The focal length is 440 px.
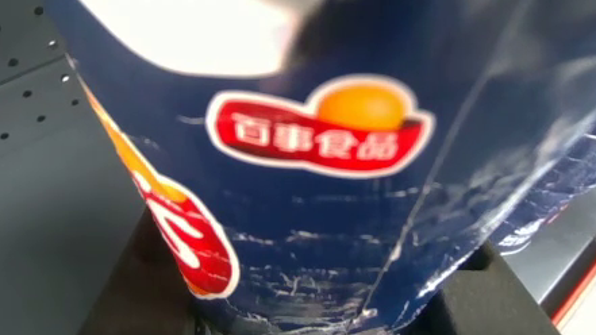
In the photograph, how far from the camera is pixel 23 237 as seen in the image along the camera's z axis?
0.269m

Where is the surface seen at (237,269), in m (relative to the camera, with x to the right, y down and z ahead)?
(-0.008, 0.014, 0.060)

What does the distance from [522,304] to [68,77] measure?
0.298m

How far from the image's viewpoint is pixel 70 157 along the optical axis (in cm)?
30.0

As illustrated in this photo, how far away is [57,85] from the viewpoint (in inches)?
11.15

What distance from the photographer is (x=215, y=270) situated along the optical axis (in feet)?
0.203

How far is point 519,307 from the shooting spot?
0.076 meters

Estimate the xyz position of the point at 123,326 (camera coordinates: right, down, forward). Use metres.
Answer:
(-0.028, 0.025, 0.068)

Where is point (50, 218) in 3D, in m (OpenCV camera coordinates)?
(-0.164, 0.034, 0.278)

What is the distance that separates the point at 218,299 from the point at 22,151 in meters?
0.288

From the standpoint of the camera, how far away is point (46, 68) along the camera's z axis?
0.271 m

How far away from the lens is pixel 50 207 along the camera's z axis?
0.923 feet

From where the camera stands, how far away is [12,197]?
27.6 cm

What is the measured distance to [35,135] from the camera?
29.4 centimetres

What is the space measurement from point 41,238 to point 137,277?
9.48 inches

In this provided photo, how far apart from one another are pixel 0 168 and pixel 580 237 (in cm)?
40.0
